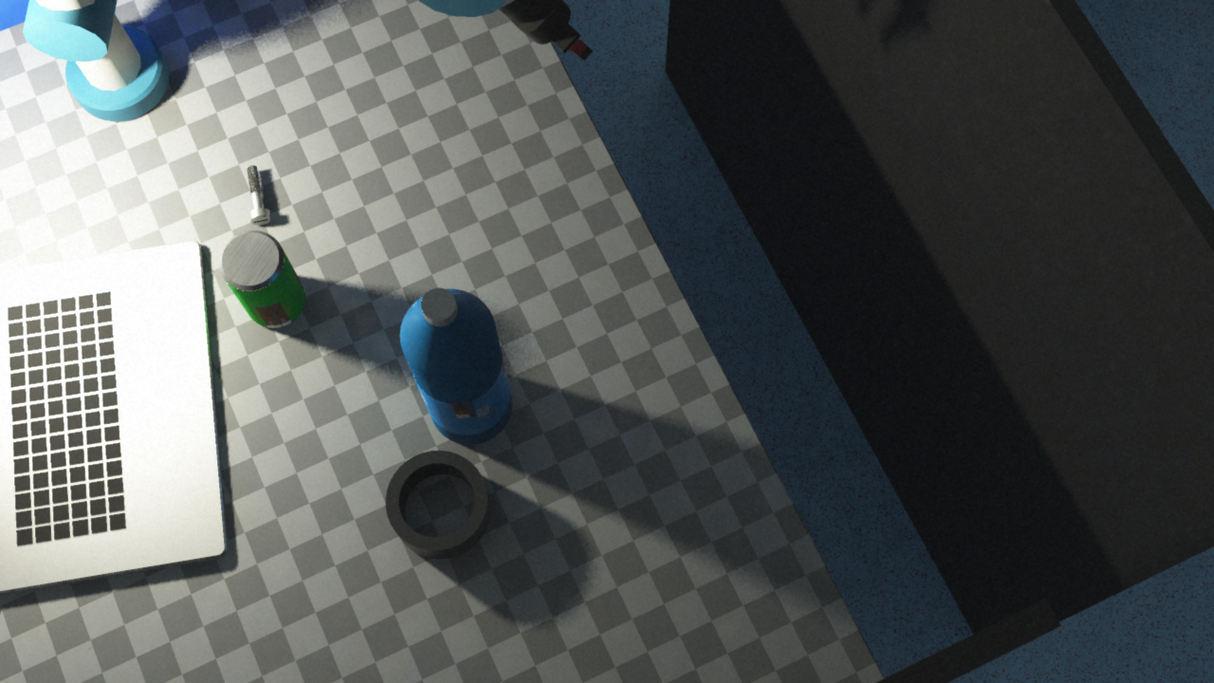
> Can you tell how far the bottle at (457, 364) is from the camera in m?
1.32 metres
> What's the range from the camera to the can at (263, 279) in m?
1.48 metres
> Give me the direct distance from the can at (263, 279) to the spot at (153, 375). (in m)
0.19 metres
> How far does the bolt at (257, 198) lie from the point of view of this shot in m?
1.63 metres
